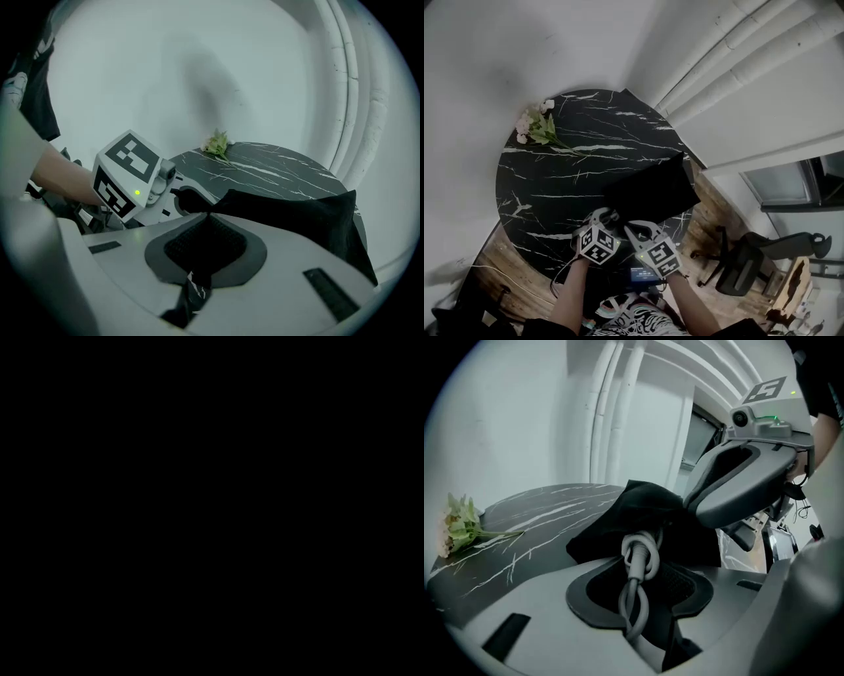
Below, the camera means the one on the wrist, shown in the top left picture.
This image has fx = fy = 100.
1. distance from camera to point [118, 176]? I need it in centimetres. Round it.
~7 cm.
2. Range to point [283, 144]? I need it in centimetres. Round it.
~59 cm.
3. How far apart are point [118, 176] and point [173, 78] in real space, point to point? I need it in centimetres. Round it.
~56 cm.
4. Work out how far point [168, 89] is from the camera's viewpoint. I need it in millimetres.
~408 mm.
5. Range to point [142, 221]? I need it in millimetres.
~86 mm.
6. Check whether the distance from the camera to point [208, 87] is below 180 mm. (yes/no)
No.
